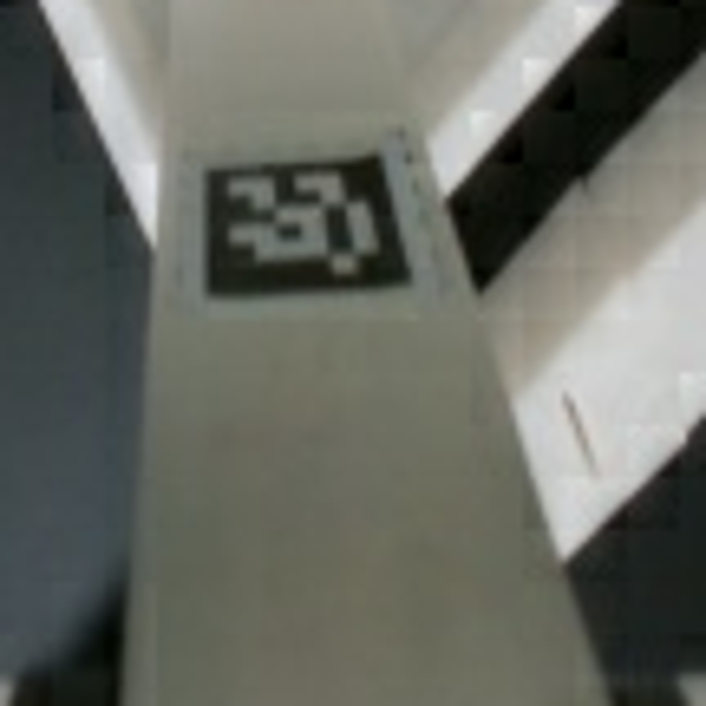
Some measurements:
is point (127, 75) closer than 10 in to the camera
yes
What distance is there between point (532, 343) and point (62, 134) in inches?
3.7
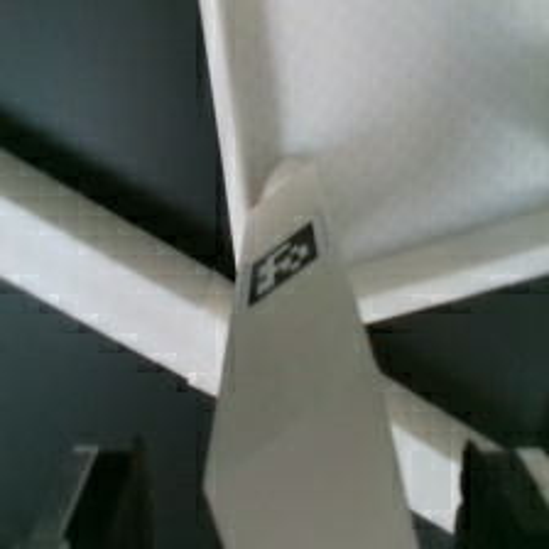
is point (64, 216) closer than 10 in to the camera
yes
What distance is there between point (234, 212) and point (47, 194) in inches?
3.3
